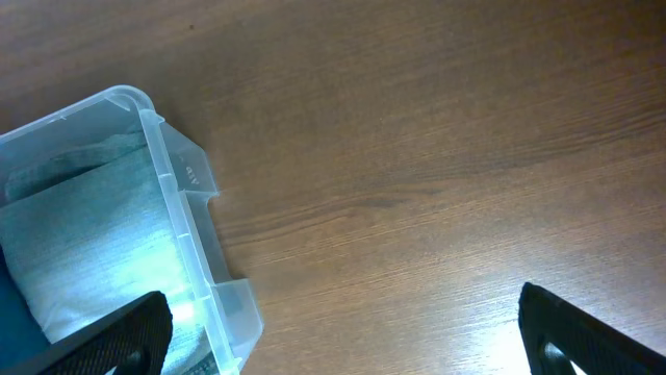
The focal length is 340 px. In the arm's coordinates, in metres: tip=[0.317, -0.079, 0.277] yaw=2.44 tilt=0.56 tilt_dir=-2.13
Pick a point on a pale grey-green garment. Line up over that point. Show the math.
Pale grey-green garment: at (88, 239)
Spot straight below the gripper: (353, 249)
Gap right in the picture ≈ -0.284 m
Gap up in the picture ≈ 0.010 m
Picture right, in the arm's axes = (cos(yaw), sin(yaw)) = (cos(2.44), sin(2.44)) = (-0.764, 0.645)
Picture up, in the arm's axes = (-sin(yaw), cos(yaw)) = (-0.645, -0.764)
Move = gap right * picture right + gap up * picture up = -0.284 * (-0.764, 0.645) + 0.010 * (-0.645, -0.764) = (0.211, -0.191) m
Target = tip + move = (0.317, -0.079) + (0.211, -0.191) = (0.528, -0.270) m
Length of the move = sqrt(0.211^2 + (-0.191)^2) = 0.285 m
Lined up before moving (within 0.02 m)? 0.285 >= 0.02, so no
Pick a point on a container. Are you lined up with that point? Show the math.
Container: at (117, 113)
Spot straight below the gripper: (353, 249)
Gap right in the picture ≈ -0.212 m
Gap up in the picture ≈ 0.126 m
Picture right, in the arm's axes = (cos(yaw), sin(yaw)) = (cos(2.44), sin(2.44)) = (-0.764, 0.645)
Picture up, in the arm's axes = (-sin(yaw), cos(yaw)) = (-0.645, -0.764)
Move = gap right * picture right + gap up * picture up = -0.212 * (-0.764, 0.645) + 0.126 * (-0.645, -0.764) = (0.081, -0.233) m
Target = tip + move = (0.317, -0.079) + (0.081, -0.233) = (0.398, -0.312) m
Length of the move = sqrt(0.081^2 + (-0.233)^2) = 0.247 m
Lined up (within 0.02 m)? 0.247 >= 0.02, so no
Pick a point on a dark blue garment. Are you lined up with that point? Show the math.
Dark blue garment: at (24, 343)
Spot straight below the gripper: (353, 249)
Gap right in the picture ≈ -0.331 m
Gap up in the picture ≈ -0.094 m
Picture right, in the arm's axes = (cos(yaw), sin(yaw)) = (cos(2.44), sin(2.44)) = (-0.764, 0.645)
Picture up, in the arm's axes = (-sin(yaw), cos(yaw)) = (-0.645, -0.764)
Move = gap right * picture right + gap up * picture up = -0.331 * (-0.764, 0.645) + (-0.094) * (-0.645, -0.764) = (0.314, -0.142) m
Target = tip + move = (0.317, -0.079) + (0.314, -0.142) = (0.631, -0.221) m
Length of the move = sqrt(0.314^2 + (-0.142)^2) = 0.345 m
Lined up (within 0.02 m)? 0.345 >= 0.02, so no
